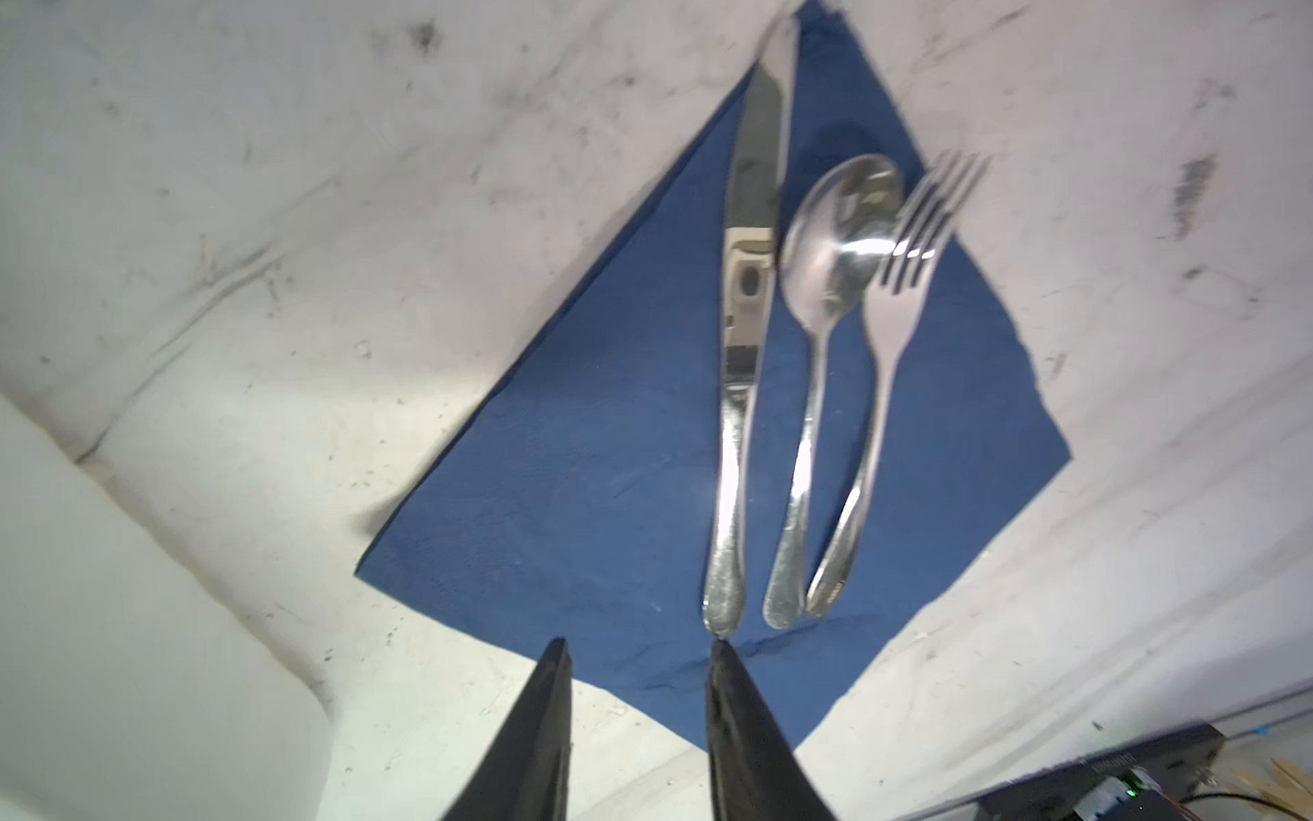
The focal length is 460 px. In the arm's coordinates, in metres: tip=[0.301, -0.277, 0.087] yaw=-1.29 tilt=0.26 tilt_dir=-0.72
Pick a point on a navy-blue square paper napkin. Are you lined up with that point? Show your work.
Navy-blue square paper napkin: pixel (549, 534)
Spot straight below the gripper: (598, 501)
Offset right in the image ≈ -0.016 m
Offset up in the image ≈ -0.010 m
Image right, in the arm's axes = (cos(yaw), sin(yaw)) = (cos(-1.29), sin(-1.29)) = (0.277, -0.961)
Image up, in the arm's axes = (-sin(yaw), cos(yaw)) = (0.961, 0.277)
Move = offset right × image right + offset up × image up = -0.016 × (0.277, -0.961) + (-0.010) × (0.961, 0.277) = (-0.014, 0.013) m
New position = tip + move = (0.301, -0.277) + (-0.014, 0.013) = (0.287, -0.264) m
Distance to move = √((-0.014)² + 0.013²) = 0.019 m
Lined up (within 0.02 m)? 0.019 < 0.02, so yes
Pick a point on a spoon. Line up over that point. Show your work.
Spoon: pixel (845, 220)
Spot straight below the gripper: (598, 501)
Offset right in the image ≈ 0.068 m
Offset up in the image ≈ 0.083 m
Image right, in the arm's axes = (cos(yaw), sin(yaw)) = (cos(-1.29), sin(-1.29)) = (0.277, -0.961)
Image up, in the arm's axes = (-sin(yaw), cos(yaw)) = (0.961, 0.277)
Move = offset right × image right + offset up × image up = 0.068 × (0.277, -0.961) + 0.083 × (0.961, 0.277) = (0.099, -0.042) m
New position = tip + move = (0.301, -0.277) + (0.099, -0.042) = (0.400, -0.319) m
Distance to move = √(0.099² + (-0.042)²) = 0.108 m
Lined up to begin with (within 0.02 m)? 0.108 ≥ 0.02, so no
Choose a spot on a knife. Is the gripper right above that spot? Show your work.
Knife: pixel (759, 161)
Spot straight below the gripper: (598, 501)
Offset right in the image ≈ 0.047 m
Offset up in the image ≈ 0.097 m
Image right, in the arm's axes = (cos(yaw), sin(yaw)) = (cos(-1.29), sin(-1.29)) = (0.277, -0.961)
Image up, in the arm's axes = (-sin(yaw), cos(yaw)) = (0.961, 0.277)
Move = offset right × image right + offset up × image up = 0.047 × (0.277, -0.961) + 0.097 × (0.961, 0.277) = (0.106, -0.018) m
New position = tip + move = (0.301, -0.277) + (0.106, -0.018) = (0.407, -0.295) m
Distance to move = √(0.106² + (-0.018)²) = 0.108 m
Lined up (within 0.02 m)? 0.108 ≥ 0.02, so no
